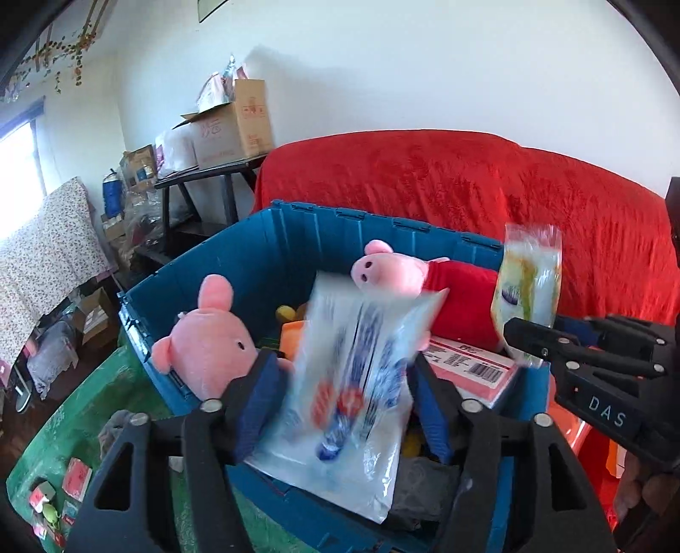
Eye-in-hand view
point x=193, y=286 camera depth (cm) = 44.8
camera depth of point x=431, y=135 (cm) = 47.1
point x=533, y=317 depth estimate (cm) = 14.1
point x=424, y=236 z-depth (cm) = 39.0
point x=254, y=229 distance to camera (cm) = 54.2
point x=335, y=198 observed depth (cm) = 60.0
